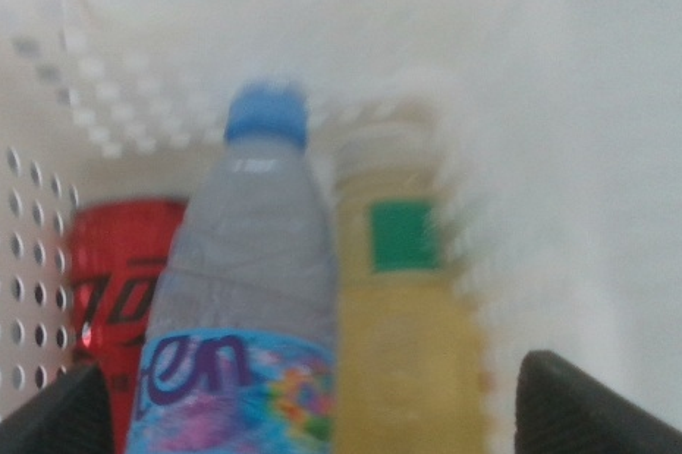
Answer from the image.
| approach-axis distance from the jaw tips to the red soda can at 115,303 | 15.1 centimeters |
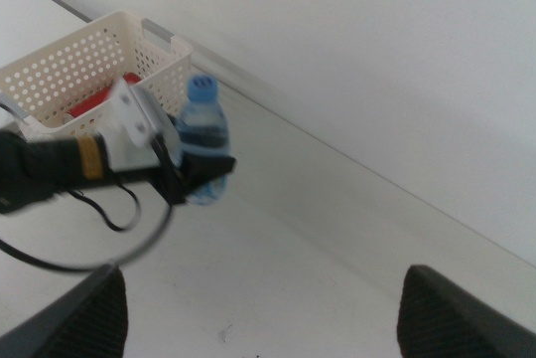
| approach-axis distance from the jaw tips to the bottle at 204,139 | 33.7 centimeters |
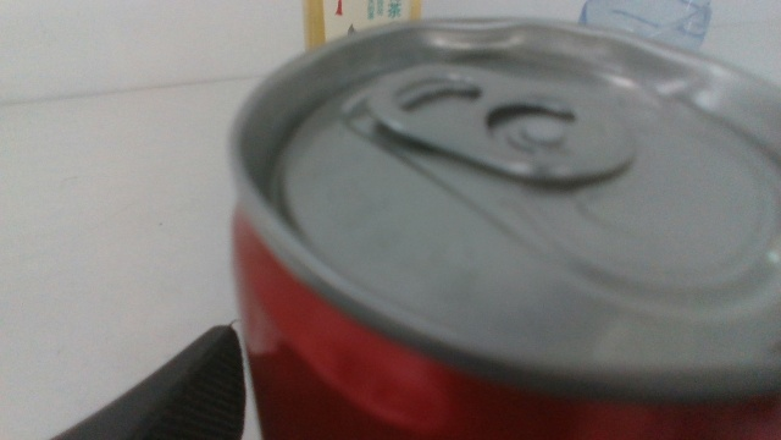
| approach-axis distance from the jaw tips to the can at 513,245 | 17.7 centimeters |
